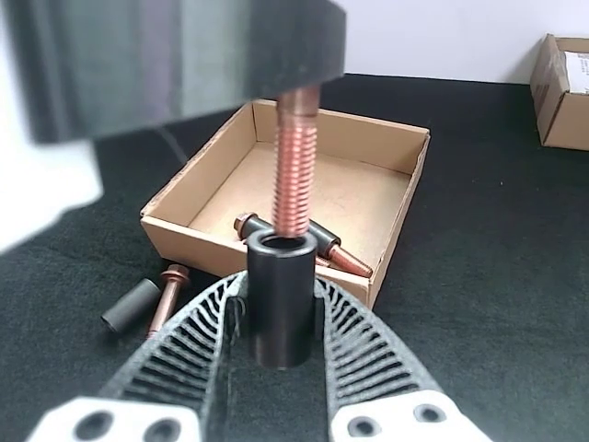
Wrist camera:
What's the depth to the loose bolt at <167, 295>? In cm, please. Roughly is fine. It's roughly 27 cm from the lens.
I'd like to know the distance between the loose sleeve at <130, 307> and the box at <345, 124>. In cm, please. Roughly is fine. Close to 21 cm.
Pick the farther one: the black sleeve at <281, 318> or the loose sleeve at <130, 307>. The loose sleeve.
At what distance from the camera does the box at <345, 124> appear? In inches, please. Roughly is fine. I'd say 13 in.
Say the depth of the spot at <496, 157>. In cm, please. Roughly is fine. 36 cm or so.
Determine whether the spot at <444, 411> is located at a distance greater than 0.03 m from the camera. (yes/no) yes
